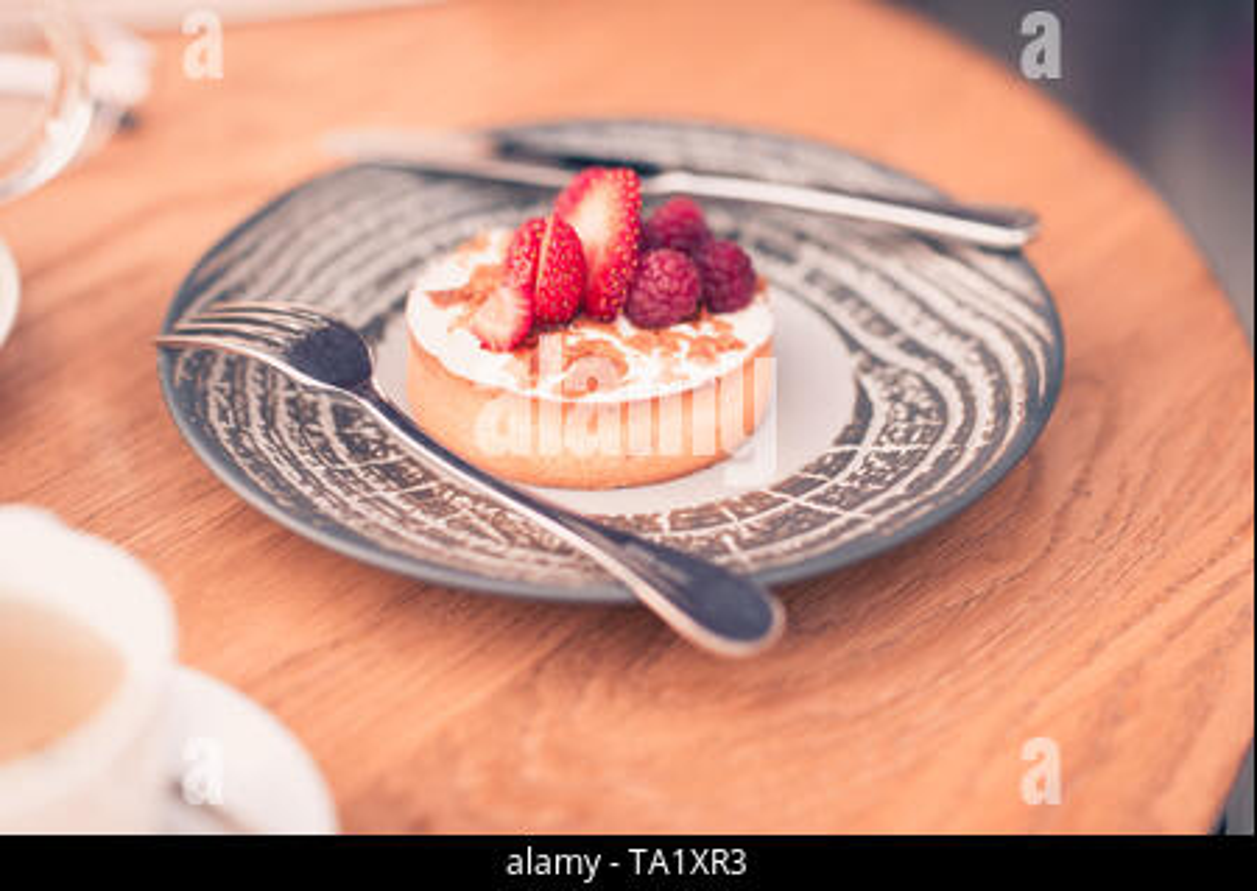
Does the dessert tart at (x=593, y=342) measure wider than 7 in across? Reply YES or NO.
NO.
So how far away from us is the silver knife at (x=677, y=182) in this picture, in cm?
About 55.9 cm.
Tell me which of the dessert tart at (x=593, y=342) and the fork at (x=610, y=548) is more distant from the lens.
The dessert tart.
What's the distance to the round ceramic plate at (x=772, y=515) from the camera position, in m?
About 0.443 m.
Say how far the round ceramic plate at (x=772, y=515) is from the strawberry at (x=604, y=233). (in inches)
About 3.4 in.
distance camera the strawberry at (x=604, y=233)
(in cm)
About 48.3 cm.
